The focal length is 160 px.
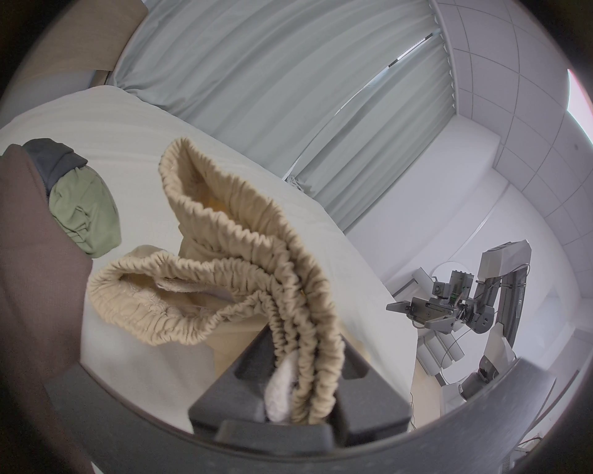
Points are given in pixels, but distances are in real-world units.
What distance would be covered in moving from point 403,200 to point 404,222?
0.998 ft

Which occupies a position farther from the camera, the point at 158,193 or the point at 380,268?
the point at 380,268

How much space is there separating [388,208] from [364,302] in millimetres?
1857

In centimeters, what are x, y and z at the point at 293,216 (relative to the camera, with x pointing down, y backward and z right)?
(-9.3, -71.0, -1.4)

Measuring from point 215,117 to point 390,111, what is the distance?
1.49 m

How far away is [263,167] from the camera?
118.9cm

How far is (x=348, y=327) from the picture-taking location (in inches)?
14.53

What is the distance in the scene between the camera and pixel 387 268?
199.5cm

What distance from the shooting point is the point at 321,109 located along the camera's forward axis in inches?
38.76

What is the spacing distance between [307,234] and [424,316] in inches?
19.80

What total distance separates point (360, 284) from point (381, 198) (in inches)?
70.50

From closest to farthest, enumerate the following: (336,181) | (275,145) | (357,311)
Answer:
(357,311) → (275,145) → (336,181)

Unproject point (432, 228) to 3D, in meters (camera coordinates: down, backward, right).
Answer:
(-0.115, -1.713, 1.795)

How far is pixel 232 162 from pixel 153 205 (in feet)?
1.87

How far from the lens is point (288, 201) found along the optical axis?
34.37 inches

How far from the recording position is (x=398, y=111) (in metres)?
1.14

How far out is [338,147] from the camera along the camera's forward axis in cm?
125.2

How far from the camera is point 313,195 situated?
1.61 m

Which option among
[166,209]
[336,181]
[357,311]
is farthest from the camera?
[336,181]

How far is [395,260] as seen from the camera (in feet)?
6.39

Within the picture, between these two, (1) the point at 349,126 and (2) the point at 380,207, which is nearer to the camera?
(1) the point at 349,126

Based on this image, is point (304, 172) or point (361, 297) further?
point (304, 172)

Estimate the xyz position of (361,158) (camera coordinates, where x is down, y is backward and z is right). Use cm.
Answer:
(-80.3, -145.4, 65.5)
